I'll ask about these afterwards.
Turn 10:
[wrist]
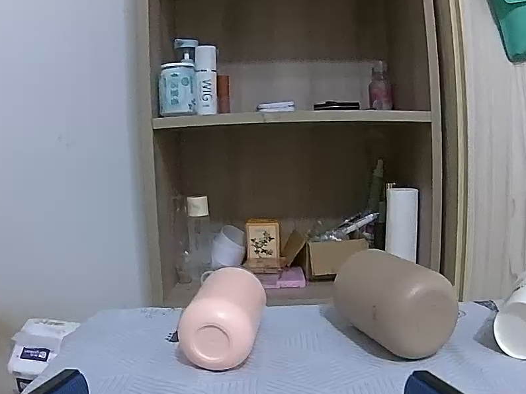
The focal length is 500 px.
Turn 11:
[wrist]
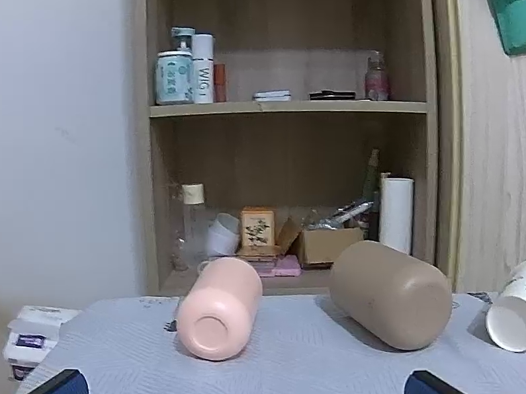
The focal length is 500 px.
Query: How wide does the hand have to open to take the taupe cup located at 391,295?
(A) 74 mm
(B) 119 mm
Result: (A)
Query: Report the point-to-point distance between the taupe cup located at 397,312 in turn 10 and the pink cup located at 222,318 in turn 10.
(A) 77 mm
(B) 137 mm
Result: (B)
